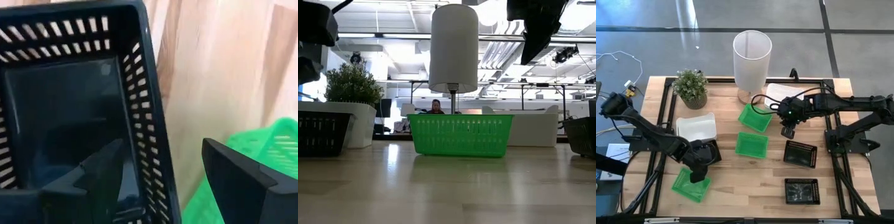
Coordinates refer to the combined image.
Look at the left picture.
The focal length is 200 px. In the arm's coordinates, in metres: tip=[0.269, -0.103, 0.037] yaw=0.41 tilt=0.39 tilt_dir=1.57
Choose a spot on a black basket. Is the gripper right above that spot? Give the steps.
Black basket: pixel (59, 106)
Spot straight below the gripper: (165, 148)
Offset right in the picture ≈ -0.069 m
Offset up in the picture ≈ 0.026 m
Picture right, in the arm's axes = (cos(yaw), sin(yaw)) = (cos(0.41), sin(0.41)) = (0.917, 0.399)
Picture up, in the arm's axes = (-sin(yaw), cos(yaw)) = (-0.399, 0.917)
Move = offset right × picture right + offset up × picture up = -0.069 × (0.917, 0.399) + 0.026 × (-0.399, 0.917) = (-0.074, -0.004) m
Target = tip + move = (0.269, -0.103) + (-0.074, -0.004) = (0.195, -0.107) m
Distance to move = √((-0.074)² + (-0.004)²) = 0.074 m
Lined up (within 0.02 m)? 0.074 ≥ 0.02, so no
